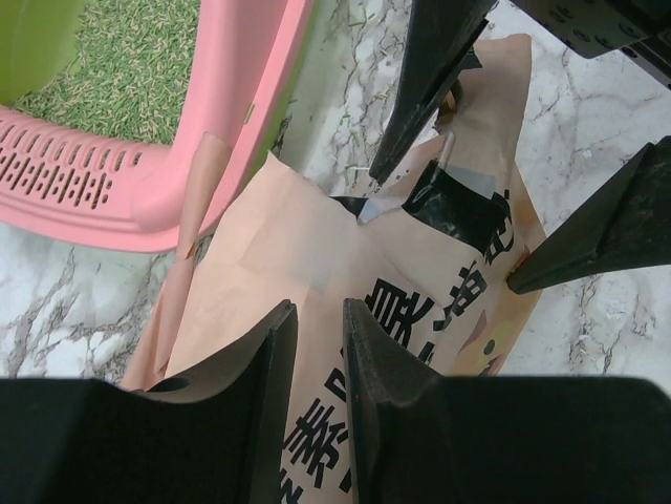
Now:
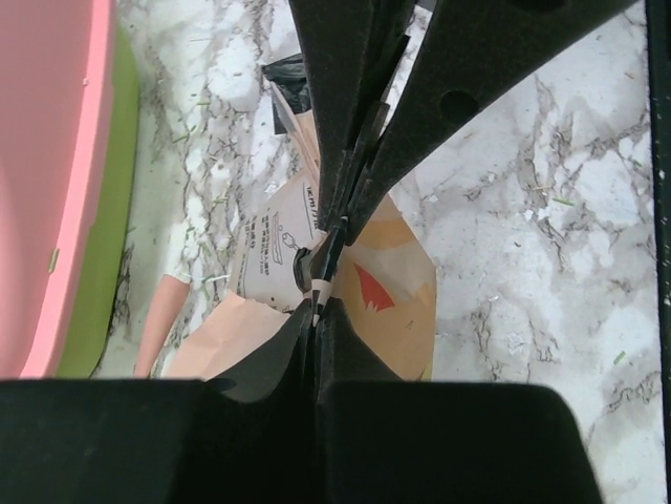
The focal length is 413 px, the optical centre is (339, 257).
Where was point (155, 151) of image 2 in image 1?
[330, 31]
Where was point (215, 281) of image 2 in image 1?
[357, 171]
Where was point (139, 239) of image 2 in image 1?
[298, 113]
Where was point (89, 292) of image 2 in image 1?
[260, 149]
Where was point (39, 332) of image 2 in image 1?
[227, 171]
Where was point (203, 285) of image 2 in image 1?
[346, 170]
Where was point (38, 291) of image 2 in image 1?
[233, 136]
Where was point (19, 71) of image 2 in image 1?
out of view
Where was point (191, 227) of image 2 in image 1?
[347, 114]
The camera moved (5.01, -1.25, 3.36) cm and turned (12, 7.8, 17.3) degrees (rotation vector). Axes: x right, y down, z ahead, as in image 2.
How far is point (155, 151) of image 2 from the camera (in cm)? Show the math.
Same point in image 1: (330, 31)
Lens distortion: small
Without the rotation = (330, 31) rotated by (-12, -7.8, -17.3) degrees = (226, 148)
Shift in x = 226 - 155 = 71 px
Pixels from centre = 226 - 339 = -113 px
Depth = (focal length * move right - pixels from centre * move ahead) / shift = (413 * 5.01 - (-113) * 3.36) / 71 = (2069.13 - (-379.68)) / 71 = 2448.81 / 71 = 34.5 cm
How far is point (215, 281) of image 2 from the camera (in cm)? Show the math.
Same point in image 1: (357, 171)
Lens distortion: small
Without the rotation = (357, 171) rotated by (-12, -7.8, -17.3) degrees = (288, 264)
Shift in x = 288 - 215 = 73 px
Pixels from centre = 288 - 339 = -51 px
Depth = (focal length * move right - pixels from centre * move ahead) / shift = (413 * 5.01 - (-51) * 3.36) / 73 = (2069.13 - (-171.36)) / 73 = 2240.49 / 73 = 30.7 cm
